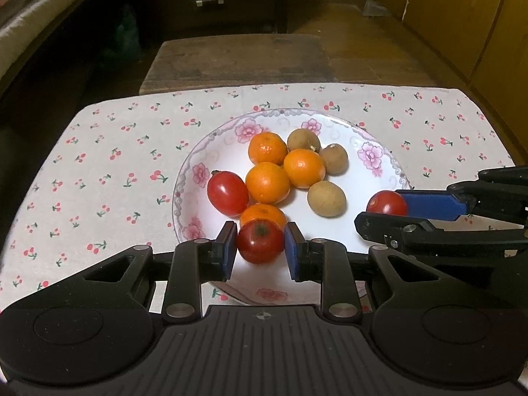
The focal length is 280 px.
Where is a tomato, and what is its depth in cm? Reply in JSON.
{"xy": [228, 194], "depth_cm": 20.4}
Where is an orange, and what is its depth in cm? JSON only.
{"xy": [267, 181], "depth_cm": 21.1}
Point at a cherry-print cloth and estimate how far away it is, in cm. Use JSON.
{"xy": [98, 198], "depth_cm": 23.4}
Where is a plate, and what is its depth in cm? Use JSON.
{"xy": [374, 169], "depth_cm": 23.4}
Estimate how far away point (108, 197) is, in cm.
23.5
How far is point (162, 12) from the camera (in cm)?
79.3
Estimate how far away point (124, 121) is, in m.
0.307
